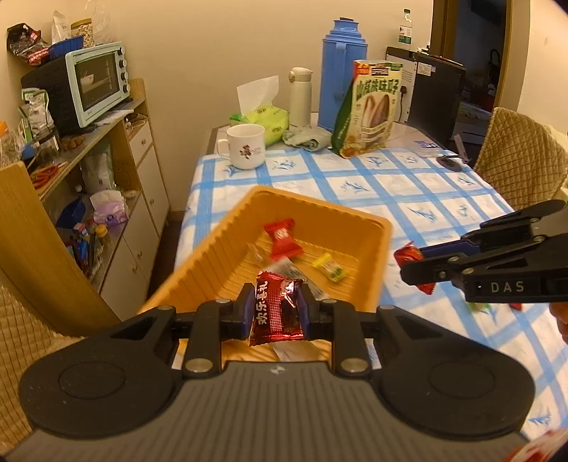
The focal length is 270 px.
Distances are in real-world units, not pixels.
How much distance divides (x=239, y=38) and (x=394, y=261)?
1.137 meters

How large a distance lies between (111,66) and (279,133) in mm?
870

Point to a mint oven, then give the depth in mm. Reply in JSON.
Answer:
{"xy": [98, 84], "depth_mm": 773}

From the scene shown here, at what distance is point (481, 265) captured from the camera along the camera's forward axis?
0.394 feet

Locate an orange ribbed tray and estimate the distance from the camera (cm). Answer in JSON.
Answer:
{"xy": [209, 249], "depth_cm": 31.0}

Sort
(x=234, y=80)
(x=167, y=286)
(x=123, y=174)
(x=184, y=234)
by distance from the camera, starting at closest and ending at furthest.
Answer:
1. (x=167, y=286)
2. (x=184, y=234)
3. (x=123, y=174)
4. (x=234, y=80)

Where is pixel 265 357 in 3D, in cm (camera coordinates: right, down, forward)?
(-1.3, 14.5, 26.5)

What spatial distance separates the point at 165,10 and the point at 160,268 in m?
1.281

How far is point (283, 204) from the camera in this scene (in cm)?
39.4

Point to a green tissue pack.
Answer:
(263,121)

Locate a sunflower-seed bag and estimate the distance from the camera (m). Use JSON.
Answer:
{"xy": [369, 110], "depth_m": 0.562}

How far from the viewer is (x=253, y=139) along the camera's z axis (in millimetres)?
525

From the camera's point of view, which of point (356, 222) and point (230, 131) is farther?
point (230, 131)

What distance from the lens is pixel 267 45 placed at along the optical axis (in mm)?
1015

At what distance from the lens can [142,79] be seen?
1.015 m

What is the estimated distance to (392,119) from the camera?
2.072 feet

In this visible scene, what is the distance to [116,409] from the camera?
39 mm

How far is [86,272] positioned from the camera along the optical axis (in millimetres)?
644

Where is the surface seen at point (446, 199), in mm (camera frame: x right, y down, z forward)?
(380, -58, 505)

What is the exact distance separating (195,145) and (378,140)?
0.976 metres

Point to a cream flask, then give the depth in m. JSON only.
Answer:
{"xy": [300, 98], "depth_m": 0.730}

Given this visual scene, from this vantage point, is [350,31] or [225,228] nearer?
[225,228]

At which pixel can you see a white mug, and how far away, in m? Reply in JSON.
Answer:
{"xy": [245, 146], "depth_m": 0.528}
